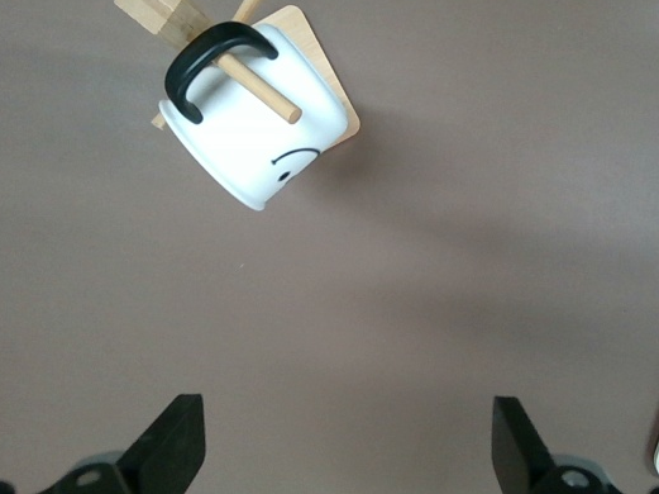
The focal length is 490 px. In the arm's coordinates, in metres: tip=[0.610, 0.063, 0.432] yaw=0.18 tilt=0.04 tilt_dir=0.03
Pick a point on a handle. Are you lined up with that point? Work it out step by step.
Handle: pixel (230, 34)
Spot straight below the gripper: (359, 254)
Error right in the picture ≈ -0.061 m
Error up in the picture ≈ 0.161 m
Picture right, in the arm's axes = (cos(yaw), sin(yaw)) = (cos(0.18), sin(0.18)) = (0.984, 0.179)
Picture up, in the arm's axes = (-sin(yaw), cos(yaw)) = (-0.179, 0.984)
Move = error right × picture right + error up × picture up = -0.061 × (0.984, 0.179) + 0.161 × (-0.179, 0.984) = (-0.089, 0.148) m
Goal = tip + move = (0.610, 0.063) + (-0.089, 0.148) = (0.521, 0.211) m
Length of the move = √((-0.089)² + 0.148²) = 0.173 m
Lined up (within 0.02 m)? 0.173 ≥ 0.02, so no
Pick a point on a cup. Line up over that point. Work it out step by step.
Cup: pixel (253, 152)
Spot straight below the gripper: (359, 254)
Error right in the picture ≈ -0.058 m
Error up in the picture ≈ 0.102 m
Picture right, in the arm's axes = (cos(yaw), sin(yaw)) = (cos(0.18), sin(0.18)) = (0.984, 0.179)
Picture up, in the arm's axes = (-sin(yaw), cos(yaw)) = (-0.179, 0.984)
Move = error right × picture right + error up × picture up = -0.058 × (0.984, 0.179) + 0.102 × (-0.179, 0.984) = (-0.075, 0.090) m
Goal = tip + move = (0.610, 0.063) + (-0.075, 0.090) = (0.535, 0.153) m
Length of the move = √((-0.075)² + 0.090²) = 0.117 m
Already lined up (within 0.02 m)? 0.117 ≥ 0.02, so no
